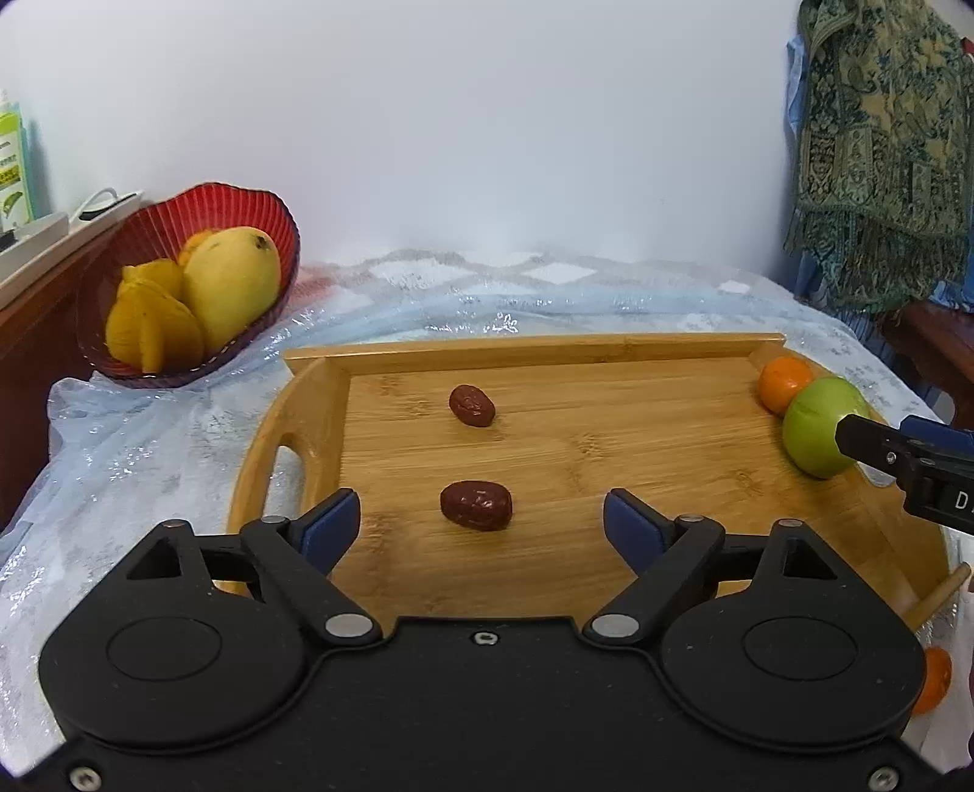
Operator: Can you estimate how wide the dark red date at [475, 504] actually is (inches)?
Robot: 0.8 inches.
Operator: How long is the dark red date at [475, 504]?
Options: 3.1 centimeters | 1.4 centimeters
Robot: 3.1 centimeters
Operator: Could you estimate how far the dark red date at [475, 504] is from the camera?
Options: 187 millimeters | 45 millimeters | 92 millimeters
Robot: 187 millimeters
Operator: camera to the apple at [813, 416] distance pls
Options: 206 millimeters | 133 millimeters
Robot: 206 millimeters
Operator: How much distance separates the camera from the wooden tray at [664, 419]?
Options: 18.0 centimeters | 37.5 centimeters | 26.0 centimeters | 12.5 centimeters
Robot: 26.0 centimeters
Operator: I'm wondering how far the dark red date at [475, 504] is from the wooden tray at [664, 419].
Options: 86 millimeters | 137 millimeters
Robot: 137 millimeters
